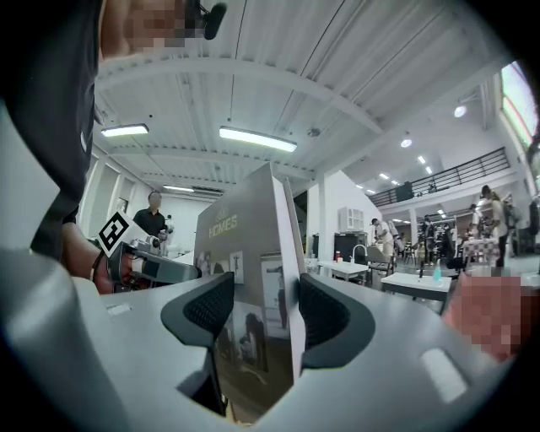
**Question:** Which lies at a shorter distance from the camera: pixel (x=265, y=139) or pixel (x=330, y=234)?
A: pixel (x=330, y=234)
B: pixel (x=265, y=139)
**Answer:** B: pixel (x=265, y=139)

**Question:** Quick one: depth of pixel (x=202, y=164)?
A: 2.99 m
B: 1.95 m
C: 0.83 m
D: 1.27 m
**Answer:** A: 2.99 m

**Question:** What's the depth of pixel (x=256, y=154) in this frame?
A: 3.72 m
B: 2.60 m
**Answer:** B: 2.60 m

**Question:** I wonder if pixel (x=202, y=110) is further away from the camera than pixel (x=169, y=130).
A: No
B: Yes
**Answer:** A: No

**Question:** What's the z-distance of pixel (x=342, y=105) from the camera?
A: 1.11 m
B: 0.66 m
C: 1.86 m
**Answer:** A: 1.11 m

**Question:** Distance of pixel (x=265, y=139) relative to pixel (x=169, y=130)?
A: 2.58 m
B: 1.29 m
C: 1.83 m
**Answer:** C: 1.83 m

**Question:** Distance, pixel (x=330, y=234) to pixel (x=202, y=110)?
A: 0.64 m
B: 3.13 m
C: 1.85 m
D: 1.09 m
**Answer:** B: 3.13 m

